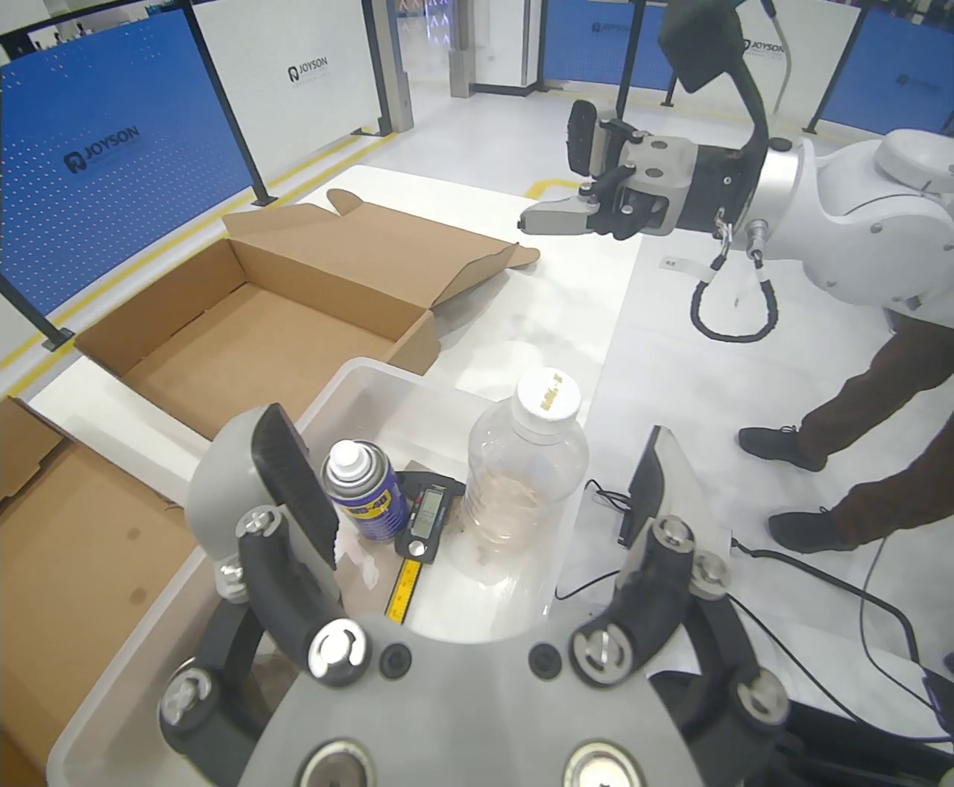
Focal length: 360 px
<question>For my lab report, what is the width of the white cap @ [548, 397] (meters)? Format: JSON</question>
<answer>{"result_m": 0.028}</answer>
